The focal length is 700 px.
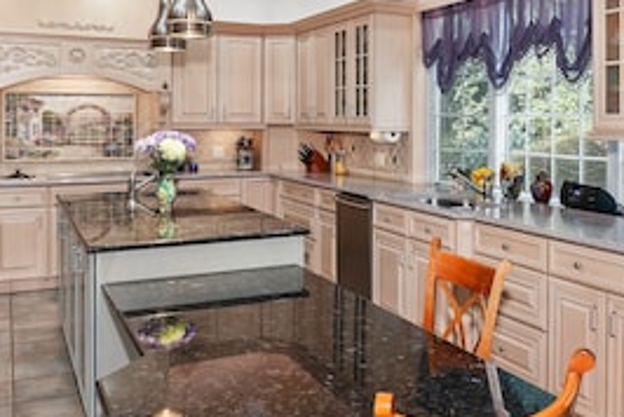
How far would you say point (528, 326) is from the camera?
3583 millimetres

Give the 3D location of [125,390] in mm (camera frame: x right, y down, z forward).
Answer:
(-426, 413, 1797)

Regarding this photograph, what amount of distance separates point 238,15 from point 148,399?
20.5 ft

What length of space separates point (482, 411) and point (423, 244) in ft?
9.50

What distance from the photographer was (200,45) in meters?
7.26

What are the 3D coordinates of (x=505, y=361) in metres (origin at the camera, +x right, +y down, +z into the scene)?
(1.06, 0.81, 3.86)

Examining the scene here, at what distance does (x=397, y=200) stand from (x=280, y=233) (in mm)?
1509

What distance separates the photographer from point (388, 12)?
5474mm

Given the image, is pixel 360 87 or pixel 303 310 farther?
pixel 360 87

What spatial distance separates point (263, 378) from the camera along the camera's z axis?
185 cm

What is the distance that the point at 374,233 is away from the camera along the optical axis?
5090mm

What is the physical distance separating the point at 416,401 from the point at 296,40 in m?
6.02

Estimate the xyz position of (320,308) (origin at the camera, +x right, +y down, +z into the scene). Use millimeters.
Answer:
(40, 329, 2491)

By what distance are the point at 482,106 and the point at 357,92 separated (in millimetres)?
1240

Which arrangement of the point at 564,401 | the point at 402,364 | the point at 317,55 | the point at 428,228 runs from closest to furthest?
the point at 564,401 → the point at 402,364 → the point at 428,228 → the point at 317,55

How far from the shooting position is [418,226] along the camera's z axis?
14.7ft

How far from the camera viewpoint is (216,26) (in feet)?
23.5

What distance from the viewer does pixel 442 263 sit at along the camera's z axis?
257cm

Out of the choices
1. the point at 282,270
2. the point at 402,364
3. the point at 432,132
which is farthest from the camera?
the point at 432,132

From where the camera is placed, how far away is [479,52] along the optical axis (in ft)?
15.7

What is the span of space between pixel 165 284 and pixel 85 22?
460 centimetres

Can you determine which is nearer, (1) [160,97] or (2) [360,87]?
(2) [360,87]

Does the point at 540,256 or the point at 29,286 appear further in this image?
the point at 29,286
